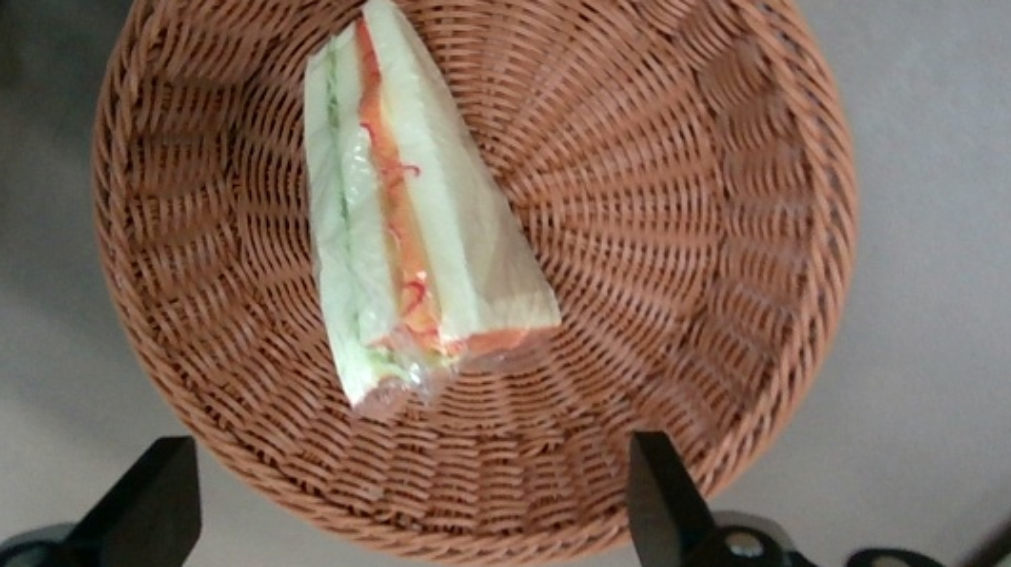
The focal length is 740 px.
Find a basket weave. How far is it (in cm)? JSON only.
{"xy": [636, 73], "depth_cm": 29.7}
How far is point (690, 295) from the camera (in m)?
0.317
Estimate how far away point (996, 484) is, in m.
0.337
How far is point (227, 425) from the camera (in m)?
0.323
